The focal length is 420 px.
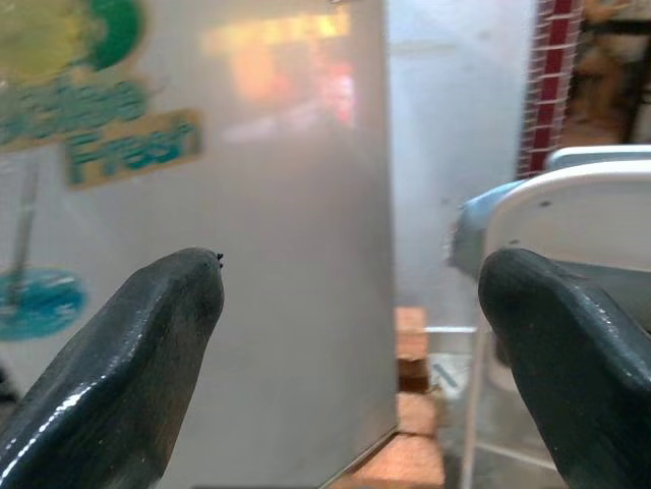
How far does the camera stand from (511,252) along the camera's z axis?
0.096 metres

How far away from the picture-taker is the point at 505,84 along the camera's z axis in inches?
34.21

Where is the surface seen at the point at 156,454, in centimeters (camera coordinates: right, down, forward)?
(-2.9, 3.5, 6.9)

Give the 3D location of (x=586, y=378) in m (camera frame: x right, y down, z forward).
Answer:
(0.041, 0.022, 0.066)

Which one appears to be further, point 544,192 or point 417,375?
point 417,375

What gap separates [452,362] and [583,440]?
3.949ft

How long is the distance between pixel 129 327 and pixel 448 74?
932 mm

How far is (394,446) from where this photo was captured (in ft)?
2.674

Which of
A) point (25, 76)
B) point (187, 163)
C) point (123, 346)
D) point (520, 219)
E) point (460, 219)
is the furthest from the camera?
point (460, 219)

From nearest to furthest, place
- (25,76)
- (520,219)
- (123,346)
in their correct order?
(123,346) < (25,76) < (520,219)

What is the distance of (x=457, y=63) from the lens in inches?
34.00

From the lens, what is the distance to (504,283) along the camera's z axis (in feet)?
0.299

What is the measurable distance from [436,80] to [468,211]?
39.5cm

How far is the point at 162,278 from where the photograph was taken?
75mm

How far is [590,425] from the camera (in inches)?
2.59

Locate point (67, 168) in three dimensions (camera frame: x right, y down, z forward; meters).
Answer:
(-0.200, -0.057, 0.318)

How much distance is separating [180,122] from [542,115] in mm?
782

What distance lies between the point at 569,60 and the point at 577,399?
955 mm

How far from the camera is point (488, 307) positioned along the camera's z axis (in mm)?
98

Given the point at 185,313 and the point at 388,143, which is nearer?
the point at 185,313

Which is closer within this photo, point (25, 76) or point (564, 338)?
point (564, 338)

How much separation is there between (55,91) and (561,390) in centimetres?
35.5

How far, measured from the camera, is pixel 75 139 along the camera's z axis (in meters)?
0.316
